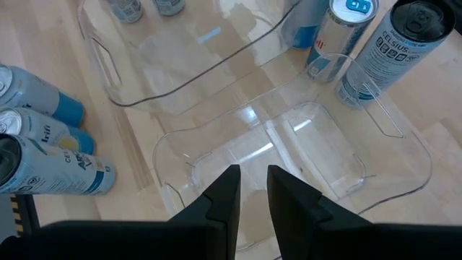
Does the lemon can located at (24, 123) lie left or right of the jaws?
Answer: Left.
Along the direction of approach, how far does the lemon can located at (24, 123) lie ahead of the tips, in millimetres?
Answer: 155 millimetres.
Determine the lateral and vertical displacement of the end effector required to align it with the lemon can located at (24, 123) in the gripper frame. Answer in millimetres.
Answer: 248 millimetres to the left, 28 millimetres down.
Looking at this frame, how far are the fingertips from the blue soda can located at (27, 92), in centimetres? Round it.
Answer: 33 centimetres.
